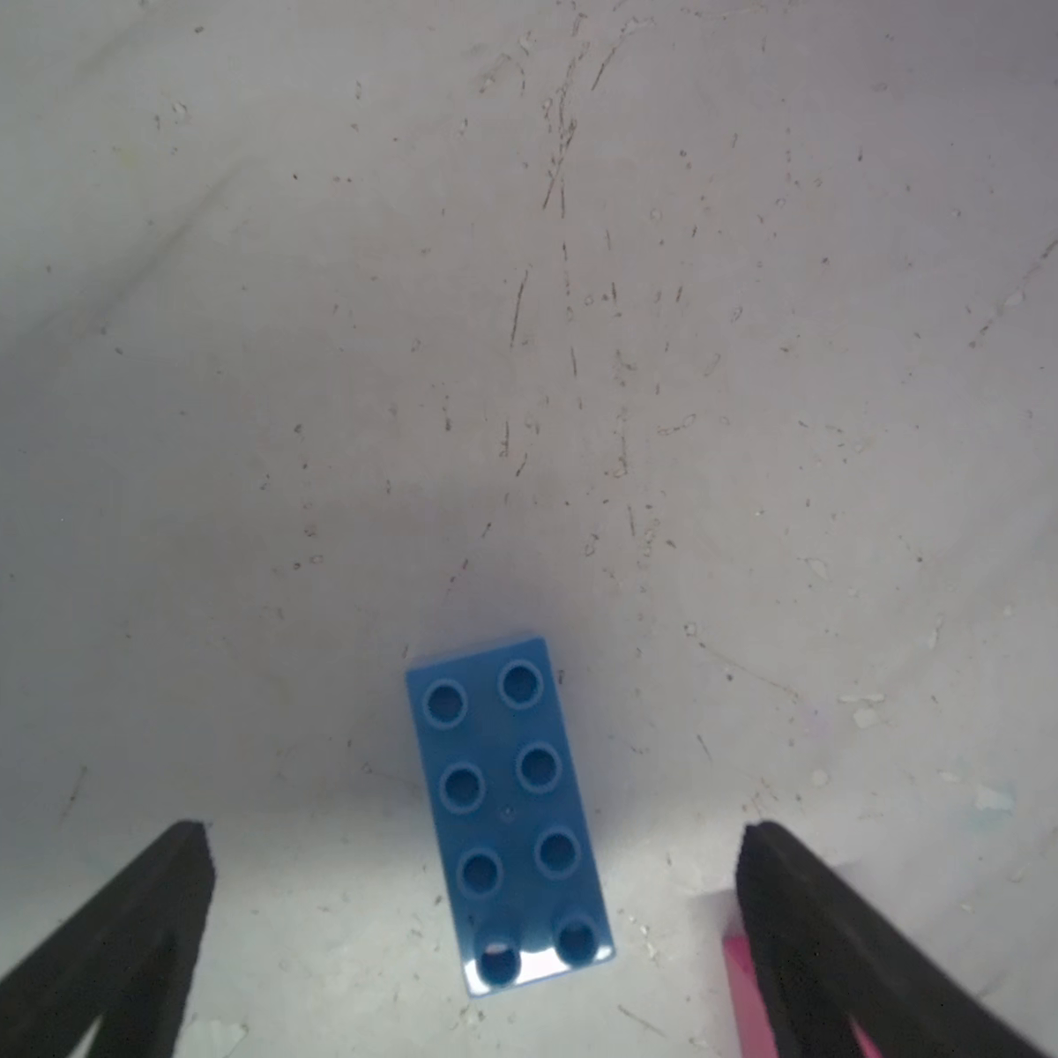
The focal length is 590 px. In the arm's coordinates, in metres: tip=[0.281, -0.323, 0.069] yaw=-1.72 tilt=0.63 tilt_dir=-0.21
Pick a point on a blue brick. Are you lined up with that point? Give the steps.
Blue brick: pixel (510, 815)
Where the gripper would land if lowered vertically: (477, 805)
Offset right in the image ~ 0.008 m
Offset up in the image ~ -0.003 m
Image right, in the arm's axes = (cos(yaw), sin(yaw)) = (cos(-1.72), sin(-1.72)) = (-0.149, -0.989)
Image up, in the arm's axes = (-sin(yaw), cos(yaw)) = (0.989, -0.149)
Move = offset right * image right + offset up * image up = 0.008 * (-0.149, -0.989) + (-0.003) * (0.989, -0.149) = (-0.004, -0.007) m
Goal = tip + move = (0.281, -0.323) + (-0.004, -0.007) = (0.277, -0.330) m
Length of the move = sqrt((-0.004)**2 + (-0.007)**2) = 0.008 m
Lined up (within 0.02 m)? 0.008 < 0.02, so yes
